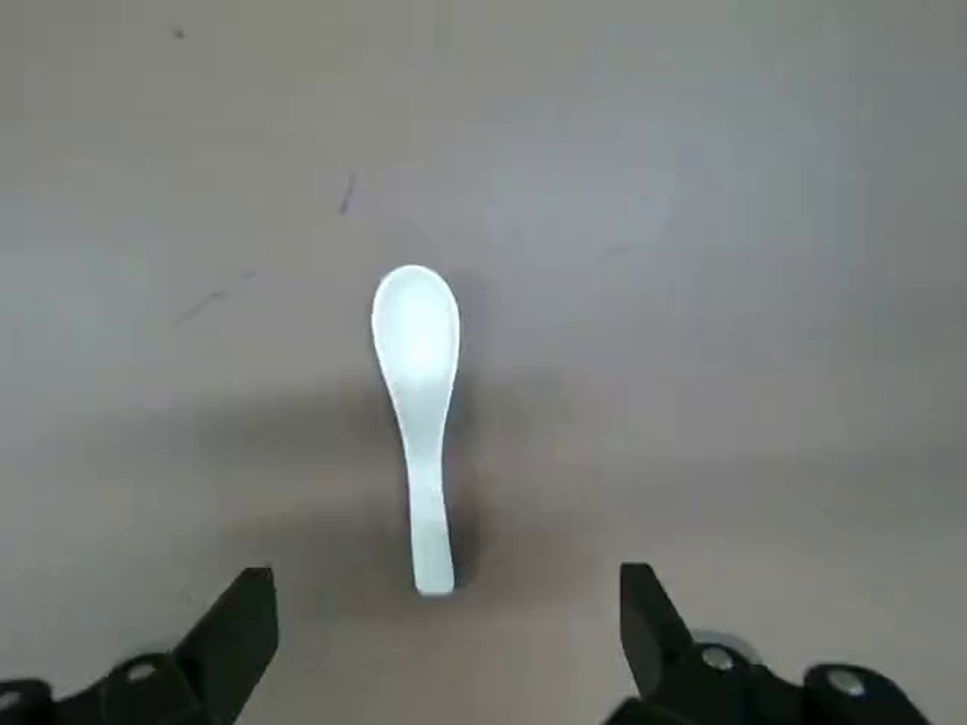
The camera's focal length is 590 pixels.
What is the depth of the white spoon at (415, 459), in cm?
26.7
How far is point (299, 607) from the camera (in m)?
0.272
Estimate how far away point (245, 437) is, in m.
0.265
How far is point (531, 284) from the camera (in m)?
0.258
